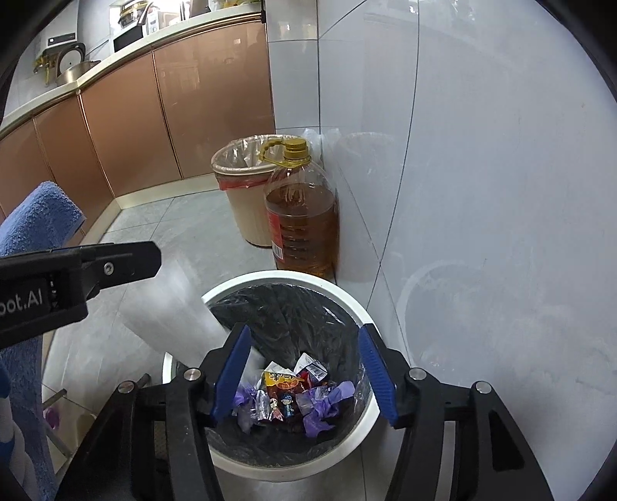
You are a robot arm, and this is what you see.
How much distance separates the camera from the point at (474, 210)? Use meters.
0.098 meters
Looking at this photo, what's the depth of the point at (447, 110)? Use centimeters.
9.7 centimeters
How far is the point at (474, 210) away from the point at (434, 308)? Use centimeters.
8.0 centimeters
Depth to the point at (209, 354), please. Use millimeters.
86 millimeters
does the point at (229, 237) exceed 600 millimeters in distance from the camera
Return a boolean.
true
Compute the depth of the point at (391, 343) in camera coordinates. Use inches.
9.4 inches
